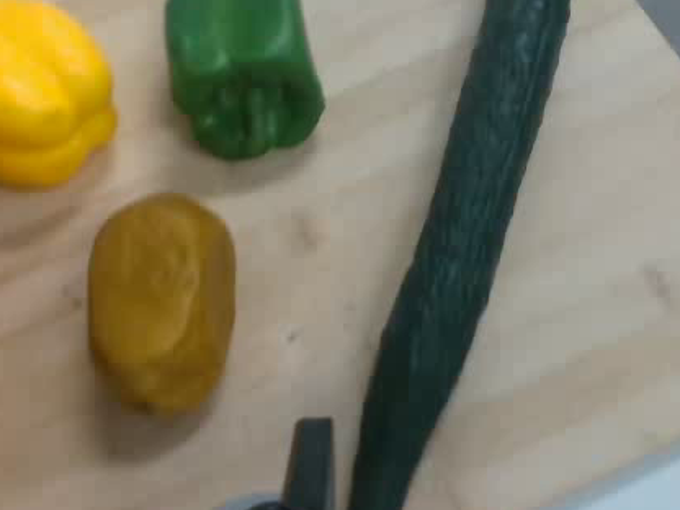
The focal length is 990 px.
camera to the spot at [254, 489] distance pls 38.9 centimetres from the camera.
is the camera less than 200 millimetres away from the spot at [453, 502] no
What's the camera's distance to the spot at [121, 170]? Close to 46.3 centimetres.
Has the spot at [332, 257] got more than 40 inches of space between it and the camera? no
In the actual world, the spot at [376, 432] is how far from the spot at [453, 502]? Approximately 4.2 centimetres.
